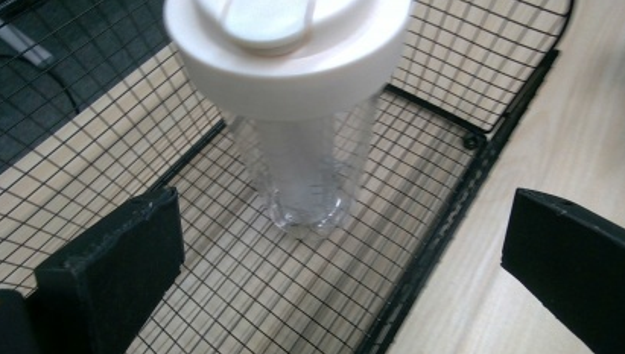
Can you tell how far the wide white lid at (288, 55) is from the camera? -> 0.092 meters
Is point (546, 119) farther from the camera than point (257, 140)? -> yes
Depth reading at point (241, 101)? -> 0.102 meters
